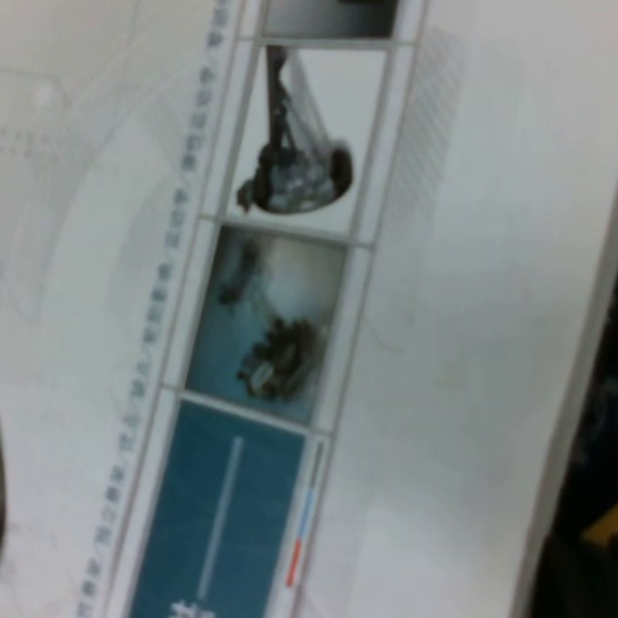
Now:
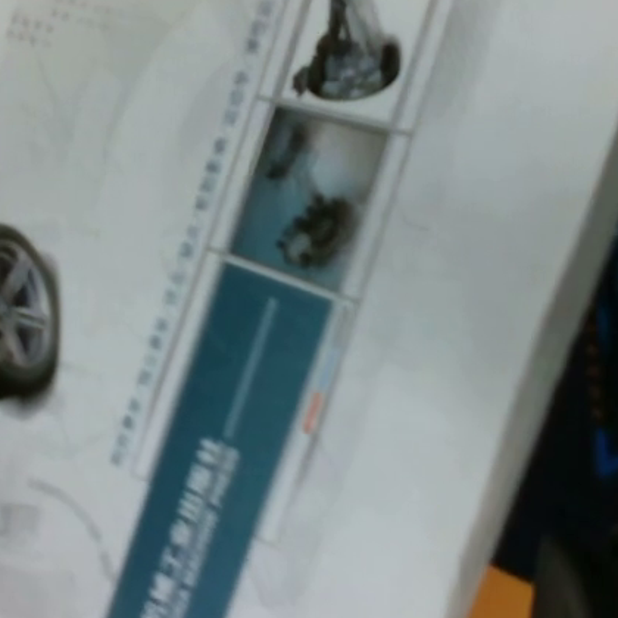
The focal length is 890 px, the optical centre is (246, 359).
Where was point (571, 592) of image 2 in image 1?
on the gripper
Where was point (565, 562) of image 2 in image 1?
on the gripper
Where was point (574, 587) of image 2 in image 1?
on the gripper
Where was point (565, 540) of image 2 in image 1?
on the gripper
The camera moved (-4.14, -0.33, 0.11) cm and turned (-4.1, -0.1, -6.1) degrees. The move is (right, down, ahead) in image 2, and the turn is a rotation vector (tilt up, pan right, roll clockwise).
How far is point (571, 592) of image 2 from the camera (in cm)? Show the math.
Match in image 1: it moves with the camera, so can't triangulate
Depth ≈ 10.1 cm
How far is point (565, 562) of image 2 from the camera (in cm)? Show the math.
Match in image 1: it moves with the camera, so can't triangulate
Depth ≈ 10.6 cm
